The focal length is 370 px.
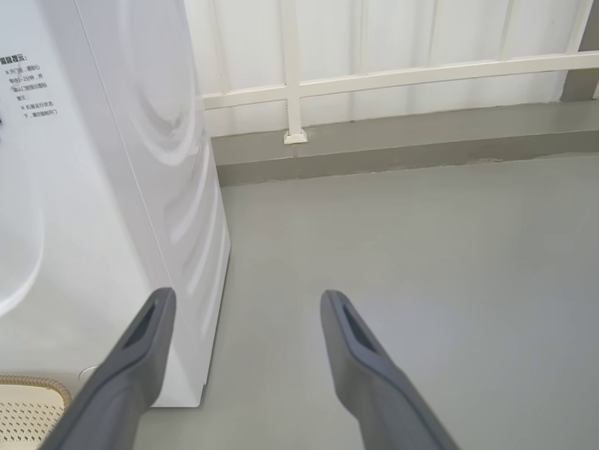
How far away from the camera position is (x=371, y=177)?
1.107m

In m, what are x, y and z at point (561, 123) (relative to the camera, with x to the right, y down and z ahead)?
(0.709, -0.276, 1.128)

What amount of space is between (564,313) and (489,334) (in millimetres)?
135

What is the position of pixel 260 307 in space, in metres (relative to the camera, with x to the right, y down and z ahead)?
(-0.073, 0.158, 0.701)

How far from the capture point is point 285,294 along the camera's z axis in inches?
28.60

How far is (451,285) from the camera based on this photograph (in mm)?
727

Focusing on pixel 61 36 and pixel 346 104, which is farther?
pixel 346 104

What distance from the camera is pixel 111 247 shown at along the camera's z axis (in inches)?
13.35

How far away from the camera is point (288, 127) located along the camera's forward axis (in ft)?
3.955

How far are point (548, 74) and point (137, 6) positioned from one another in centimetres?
127.1

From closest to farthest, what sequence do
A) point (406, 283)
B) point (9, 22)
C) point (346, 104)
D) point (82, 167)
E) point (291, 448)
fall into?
point (9, 22), point (82, 167), point (291, 448), point (406, 283), point (346, 104)

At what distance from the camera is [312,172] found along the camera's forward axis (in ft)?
3.669

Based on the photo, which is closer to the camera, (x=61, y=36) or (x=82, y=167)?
(x=61, y=36)

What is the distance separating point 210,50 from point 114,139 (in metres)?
0.836

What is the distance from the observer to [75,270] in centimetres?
35.4

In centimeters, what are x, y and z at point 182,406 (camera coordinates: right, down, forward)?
(-16.8, 26.3, 50.9)

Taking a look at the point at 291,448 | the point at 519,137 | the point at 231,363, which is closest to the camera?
the point at 291,448

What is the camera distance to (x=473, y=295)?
70.2cm

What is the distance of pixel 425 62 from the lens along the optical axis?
1.119m

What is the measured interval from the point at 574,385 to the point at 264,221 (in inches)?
25.76

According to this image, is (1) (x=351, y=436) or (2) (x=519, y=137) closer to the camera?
(1) (x=351, y=436)

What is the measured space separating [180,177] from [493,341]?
0.536 m

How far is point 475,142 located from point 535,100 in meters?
0.358
